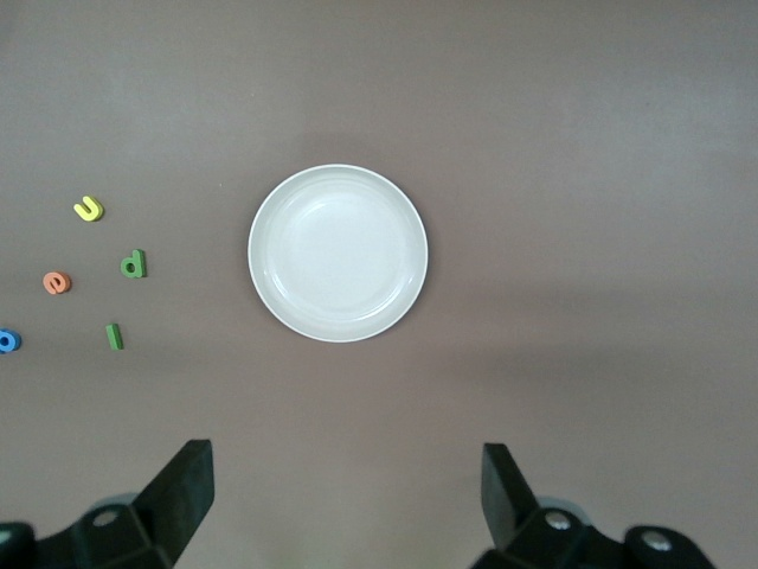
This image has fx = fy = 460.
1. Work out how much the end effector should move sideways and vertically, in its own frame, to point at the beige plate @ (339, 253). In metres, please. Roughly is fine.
0.03 left, 0.06 up
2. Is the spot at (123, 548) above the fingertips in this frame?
no
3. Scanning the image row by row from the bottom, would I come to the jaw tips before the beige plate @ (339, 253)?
yes
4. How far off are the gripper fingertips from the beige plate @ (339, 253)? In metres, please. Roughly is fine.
0.38
